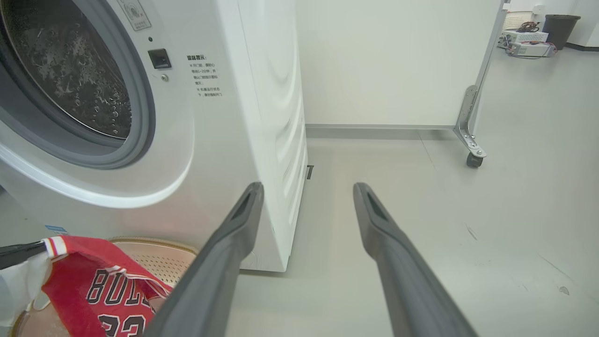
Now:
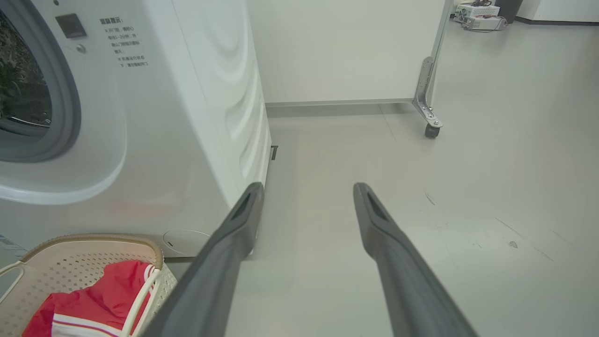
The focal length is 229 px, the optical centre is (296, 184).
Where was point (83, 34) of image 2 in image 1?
[168, 66]
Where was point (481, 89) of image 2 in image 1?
[529, 119]
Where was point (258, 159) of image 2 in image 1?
[296, 178]
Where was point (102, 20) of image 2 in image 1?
[189, 57]
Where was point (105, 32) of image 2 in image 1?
[190, 66]
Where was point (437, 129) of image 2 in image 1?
[480, 159]
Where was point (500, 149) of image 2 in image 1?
[550, 184]
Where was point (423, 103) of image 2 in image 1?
[465, 131]
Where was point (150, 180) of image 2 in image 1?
[205, 194]
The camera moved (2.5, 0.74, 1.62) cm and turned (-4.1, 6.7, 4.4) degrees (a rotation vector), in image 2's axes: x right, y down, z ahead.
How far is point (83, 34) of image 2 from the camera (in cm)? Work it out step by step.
In image 1: (168, 66)
Lens distortion: too large to triangulate
Depth by eye ≈ 22.2 cm
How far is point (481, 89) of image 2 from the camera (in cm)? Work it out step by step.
In image 1: (529, 119)
Lens distortion: too large to triangulate
Depth by eye ≈ 106.2 cm
